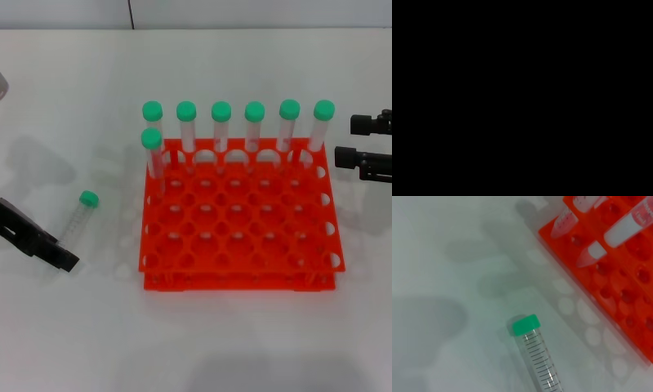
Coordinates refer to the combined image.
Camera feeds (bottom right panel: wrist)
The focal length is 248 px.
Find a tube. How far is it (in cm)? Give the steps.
Location: (535, 361)
Opposite edges: (524, 361), (548, 352)
Apparent span = √((548 - 524)² + (361 - 352)²) = 26 px
Physical span ≈ 2.1 cm
Distance from the camera = focal length × physical span / apparent span = 248 × 2.1 / 26 = 20.0 cm
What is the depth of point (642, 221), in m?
0.16
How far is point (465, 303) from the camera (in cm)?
19.1
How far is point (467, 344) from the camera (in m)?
0.18
